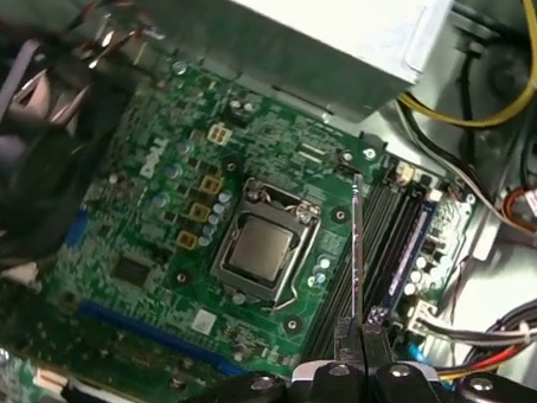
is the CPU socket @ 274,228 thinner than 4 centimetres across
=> No
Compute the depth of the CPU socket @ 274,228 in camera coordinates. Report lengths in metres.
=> 0.292
